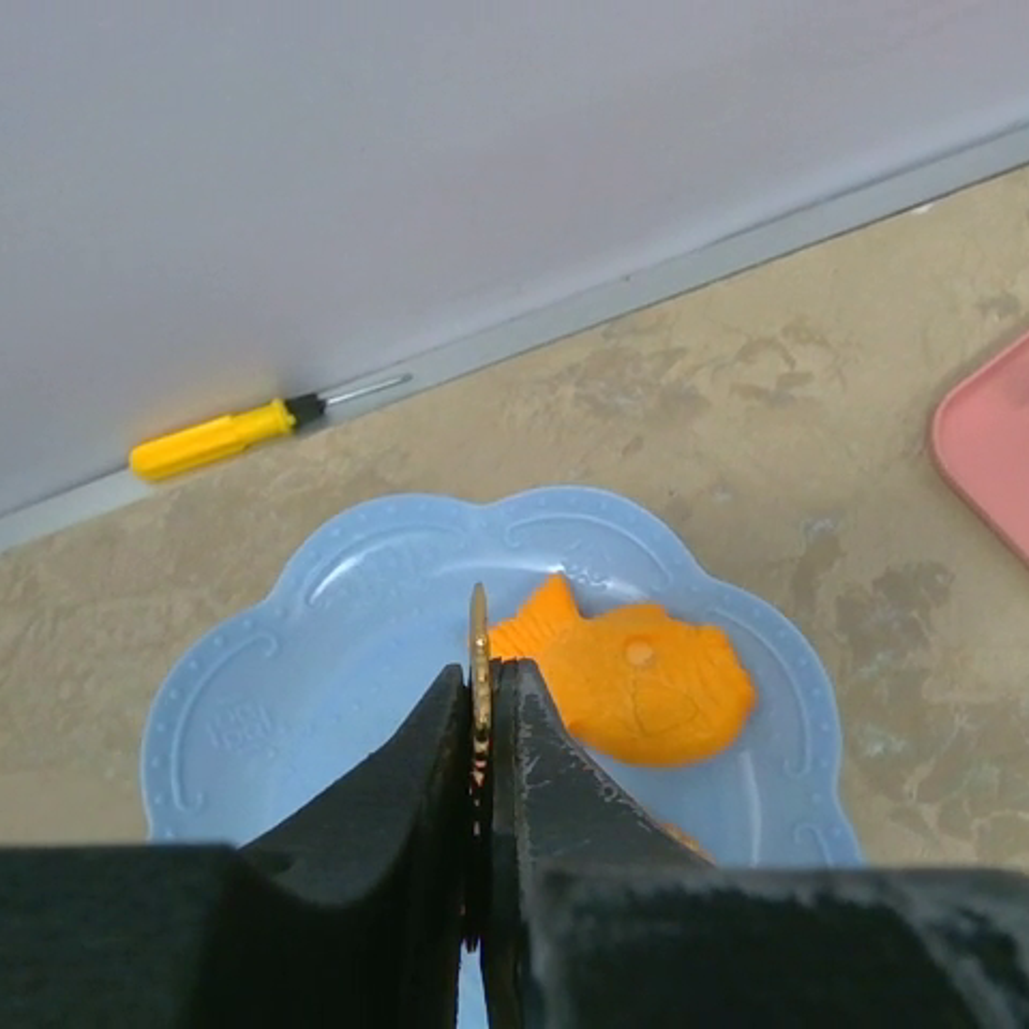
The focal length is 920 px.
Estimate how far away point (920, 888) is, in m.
0.033
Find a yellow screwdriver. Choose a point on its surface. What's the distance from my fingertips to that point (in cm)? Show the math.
Where the fingertips would meet: pixel (492, 679), depth ≈ 14.8 cm
Yellow screwdriver: pixel (221, 438), depth ≈ 45.8 cm
Ahead = object depth - fingertip depth = 45.8 - 14.8 = 31.0 cm
Right of the fingertips ≈ -15.1 cm
Down from the fingertips ≈ -6.7 cm
Distance = √(ahead² + right² + down²) = √(31.0² + (-15.1)² + (-6.7)²) = 35.1 cm
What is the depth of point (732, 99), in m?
0.410
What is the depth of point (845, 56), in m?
0.414
